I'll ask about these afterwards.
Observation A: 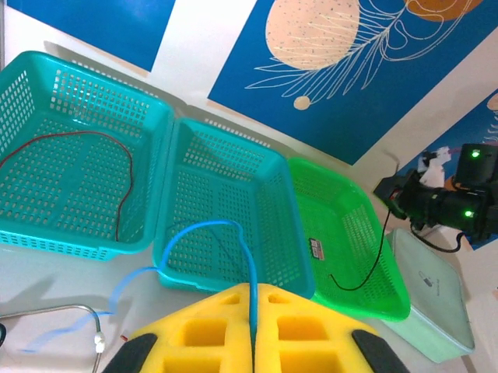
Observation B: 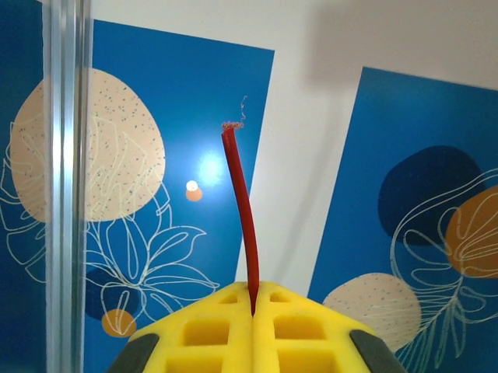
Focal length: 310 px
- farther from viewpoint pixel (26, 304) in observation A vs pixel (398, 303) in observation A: Pixel (398, 303) in observation A.
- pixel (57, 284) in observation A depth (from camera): 40.8 cm.
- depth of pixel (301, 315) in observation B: 7.1 cm.
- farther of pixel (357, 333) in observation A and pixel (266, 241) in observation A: Pixel (266, 241) in observation A.
